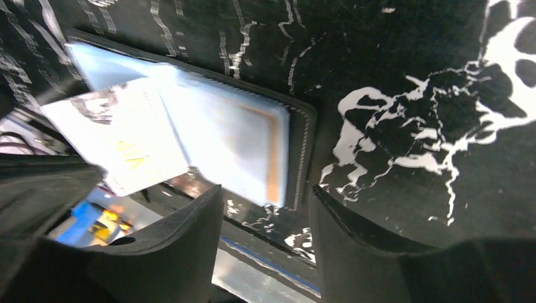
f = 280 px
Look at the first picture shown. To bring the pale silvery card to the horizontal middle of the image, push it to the right.
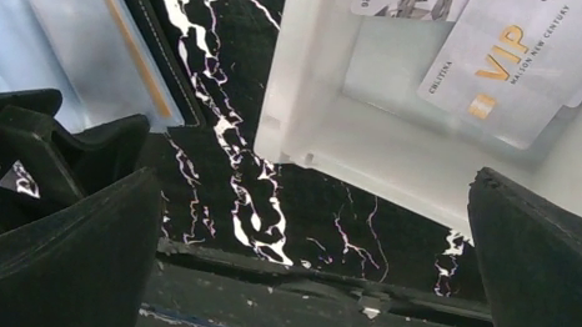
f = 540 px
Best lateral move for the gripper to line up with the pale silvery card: right.
